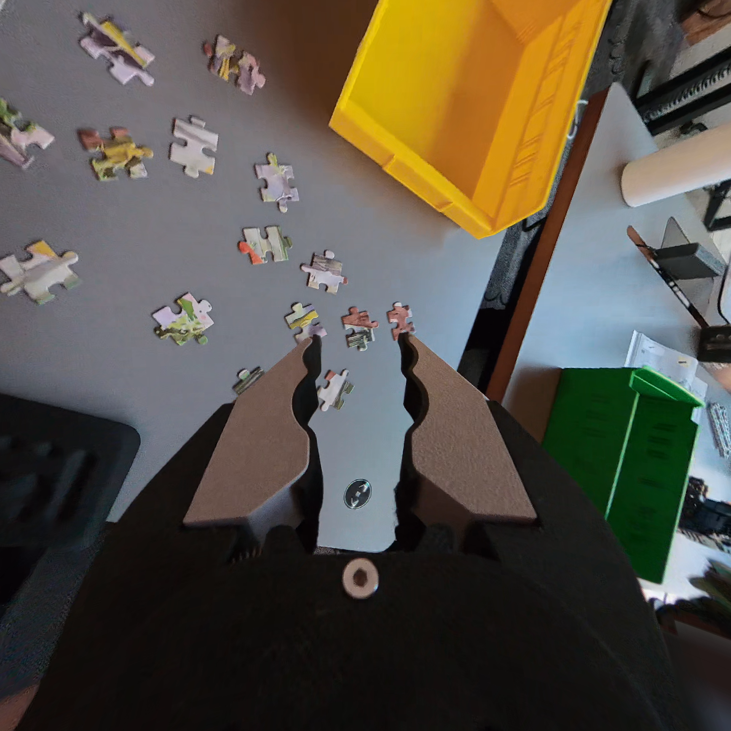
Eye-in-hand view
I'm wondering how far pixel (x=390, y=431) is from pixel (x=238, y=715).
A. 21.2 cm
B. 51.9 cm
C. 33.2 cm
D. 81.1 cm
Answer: C
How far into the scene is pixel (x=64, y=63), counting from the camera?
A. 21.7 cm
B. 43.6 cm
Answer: A
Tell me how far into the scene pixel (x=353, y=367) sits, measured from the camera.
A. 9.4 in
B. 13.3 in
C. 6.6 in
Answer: B
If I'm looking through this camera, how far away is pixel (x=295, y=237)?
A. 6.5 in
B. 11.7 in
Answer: B
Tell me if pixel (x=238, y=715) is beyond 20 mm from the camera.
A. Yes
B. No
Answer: A
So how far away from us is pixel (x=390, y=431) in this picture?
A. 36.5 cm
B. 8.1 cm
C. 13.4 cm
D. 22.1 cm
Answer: A
